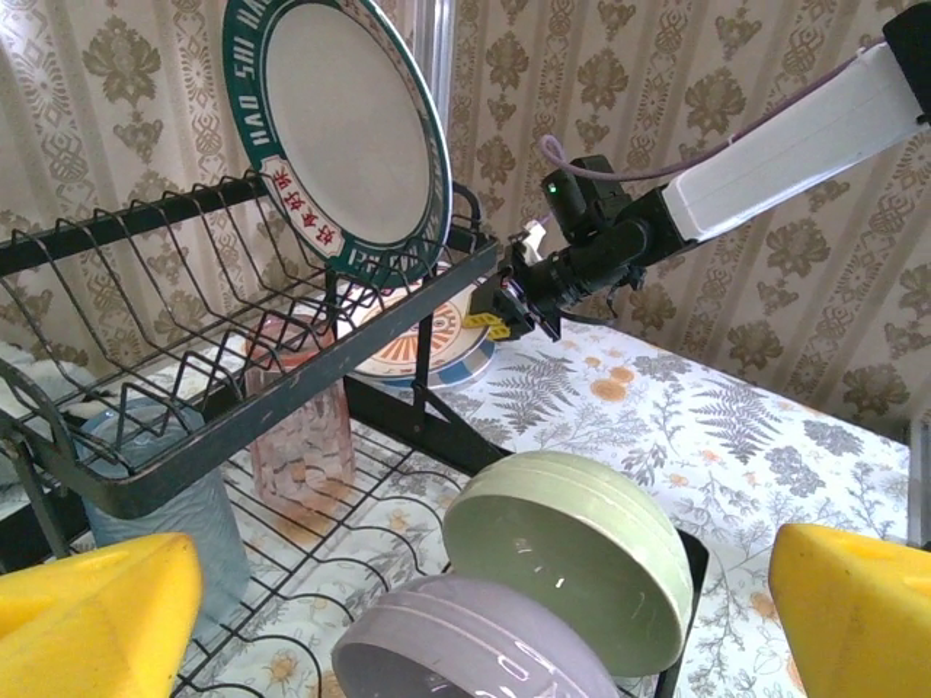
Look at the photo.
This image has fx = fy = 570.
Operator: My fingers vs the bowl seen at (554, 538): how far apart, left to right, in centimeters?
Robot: Roughly 5.3 cm to the right.
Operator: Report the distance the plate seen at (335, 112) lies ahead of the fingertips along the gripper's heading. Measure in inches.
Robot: Roughly 12.5 in.
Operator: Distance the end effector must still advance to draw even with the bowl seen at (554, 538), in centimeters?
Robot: 21.0 cm forward.
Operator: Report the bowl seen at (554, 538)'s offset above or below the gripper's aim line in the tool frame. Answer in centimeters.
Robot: For the arm to point straight at the bowl seen at (554, 538), its up/down shift in the gripper's frame is 20.1 cm down.
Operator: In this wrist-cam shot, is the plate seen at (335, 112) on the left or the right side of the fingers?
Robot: Left, judging by the image.
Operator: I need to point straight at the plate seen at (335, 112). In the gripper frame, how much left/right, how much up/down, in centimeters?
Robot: It's 8.9 cm to the left and 5.1 cm up.
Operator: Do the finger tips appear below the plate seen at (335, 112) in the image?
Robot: Yes.
